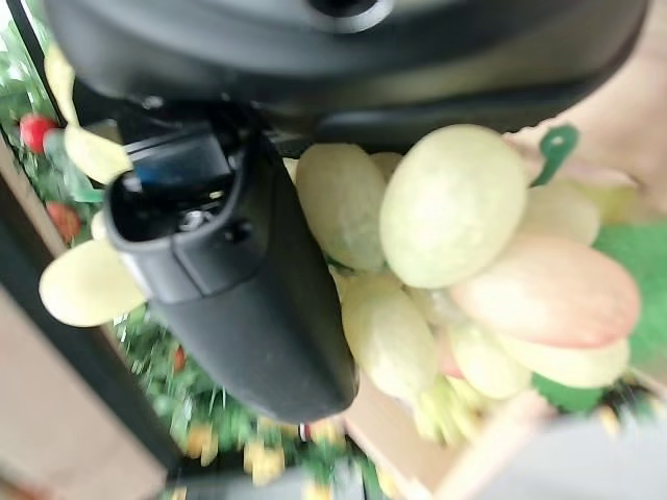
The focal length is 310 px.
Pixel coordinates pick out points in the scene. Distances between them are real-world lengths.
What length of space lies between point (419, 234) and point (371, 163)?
0.96 inches

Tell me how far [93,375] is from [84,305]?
0.14 metres

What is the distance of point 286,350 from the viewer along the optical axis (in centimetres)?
6.8

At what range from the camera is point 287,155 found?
0.257 feet

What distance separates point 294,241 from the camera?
67 millimetres

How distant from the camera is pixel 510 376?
0.08 metres

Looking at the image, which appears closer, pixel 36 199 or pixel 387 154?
pixel 387 154

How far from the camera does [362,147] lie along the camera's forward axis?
0.07 m

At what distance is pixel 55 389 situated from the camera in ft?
0.58

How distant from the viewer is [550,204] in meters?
0.08

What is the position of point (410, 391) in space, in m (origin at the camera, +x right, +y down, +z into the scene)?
(0.021, 0.035, 0.083)

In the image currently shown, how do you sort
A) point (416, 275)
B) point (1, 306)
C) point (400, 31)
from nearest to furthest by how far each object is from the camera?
1. point (400, 31)
2. point (416, 275)
3. point (1, 306)

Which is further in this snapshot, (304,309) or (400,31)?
(304,309)

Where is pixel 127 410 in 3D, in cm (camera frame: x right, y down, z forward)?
(-14.2, 10.6, 21.7)

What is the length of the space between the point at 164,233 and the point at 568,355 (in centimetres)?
8.0

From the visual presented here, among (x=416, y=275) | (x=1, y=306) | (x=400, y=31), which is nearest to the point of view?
(x=400, y=31)

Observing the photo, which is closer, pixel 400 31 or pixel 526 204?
pixel 400 31

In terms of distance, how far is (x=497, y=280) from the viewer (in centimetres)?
6.2

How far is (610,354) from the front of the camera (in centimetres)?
6.2

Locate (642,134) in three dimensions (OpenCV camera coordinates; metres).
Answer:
(0.180, -0.071, 0.179)

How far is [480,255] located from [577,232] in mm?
40

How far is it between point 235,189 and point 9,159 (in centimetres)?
13.8
